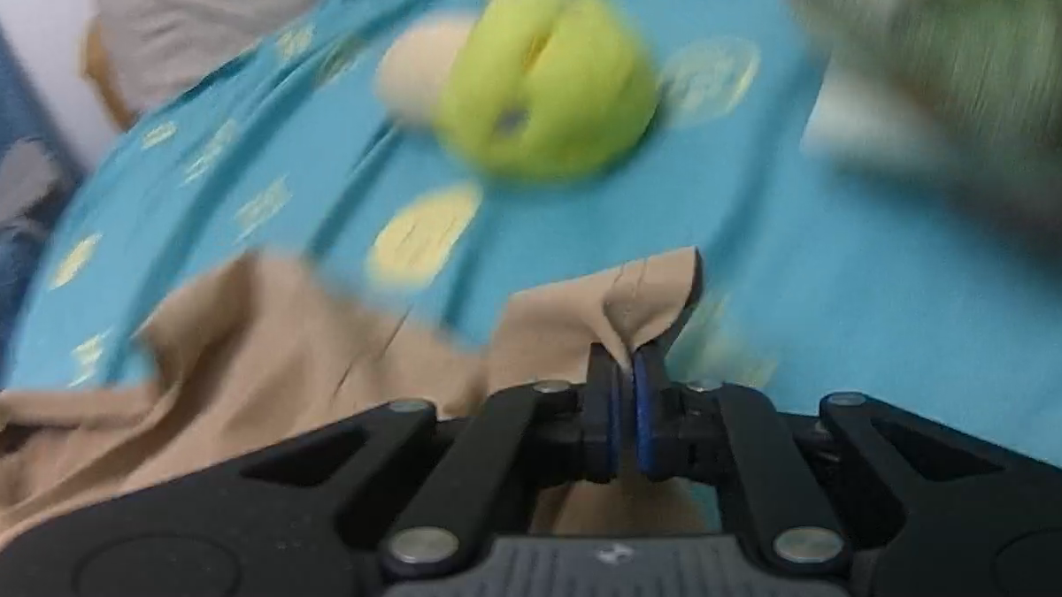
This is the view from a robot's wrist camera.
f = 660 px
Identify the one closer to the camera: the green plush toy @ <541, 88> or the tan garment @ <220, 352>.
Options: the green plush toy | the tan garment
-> the tan garment
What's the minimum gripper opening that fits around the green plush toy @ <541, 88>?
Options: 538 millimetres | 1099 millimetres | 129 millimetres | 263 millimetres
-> 129 millimetres
